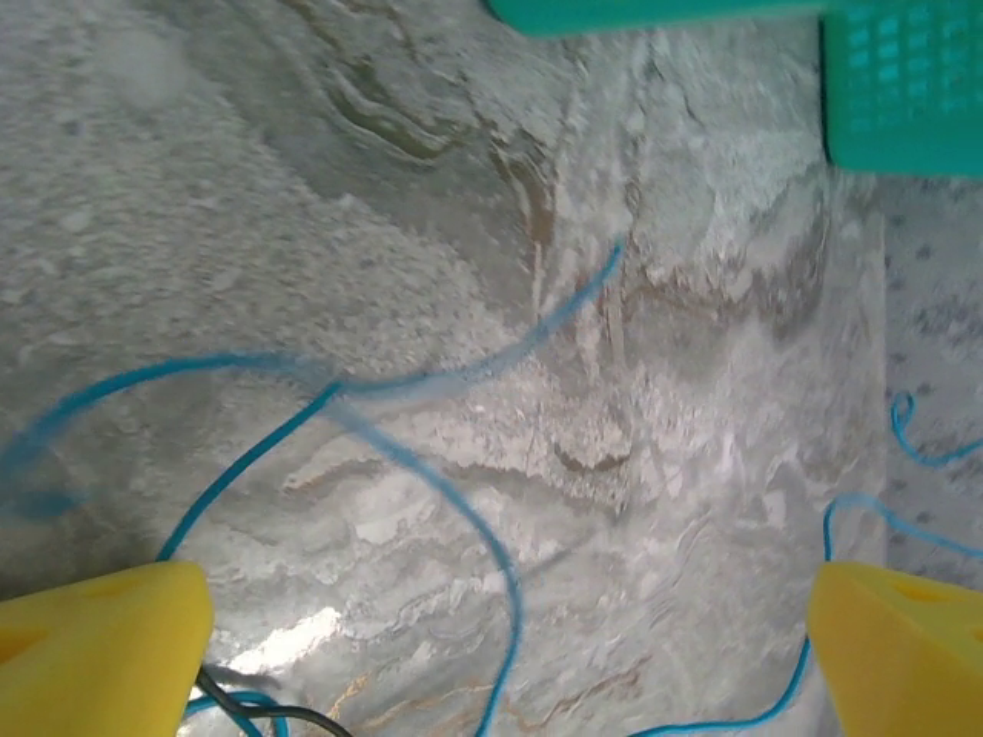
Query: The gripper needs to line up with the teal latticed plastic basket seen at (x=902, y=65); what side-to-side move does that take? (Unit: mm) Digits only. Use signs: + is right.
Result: 190
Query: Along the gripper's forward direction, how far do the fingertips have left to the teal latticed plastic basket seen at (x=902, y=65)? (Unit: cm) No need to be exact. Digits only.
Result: 26
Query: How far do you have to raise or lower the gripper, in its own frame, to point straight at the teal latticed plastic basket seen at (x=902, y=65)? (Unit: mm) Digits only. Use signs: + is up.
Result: 80
